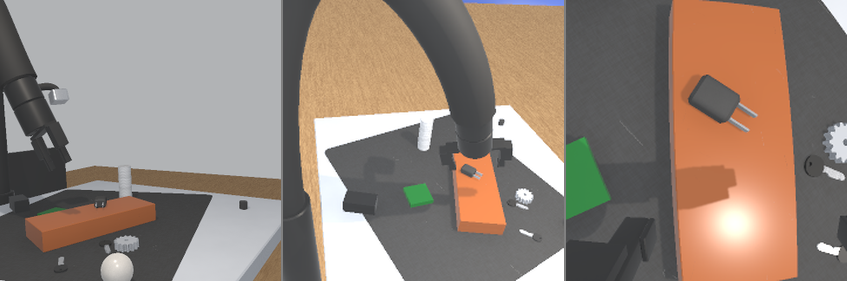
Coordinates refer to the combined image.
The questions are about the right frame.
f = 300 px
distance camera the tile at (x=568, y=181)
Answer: Its depth is about 21.1 centimeters.
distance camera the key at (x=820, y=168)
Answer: Its depth is about 26.1 centimeters.
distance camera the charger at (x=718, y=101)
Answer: Its depth is about 19.9 centimeters.
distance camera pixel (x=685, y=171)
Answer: Its depth is about 20.6 centimeters.
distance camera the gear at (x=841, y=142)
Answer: Its depth is about 26.1 centimeters.
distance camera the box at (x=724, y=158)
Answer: Its depth is about 21.3 centimeters.
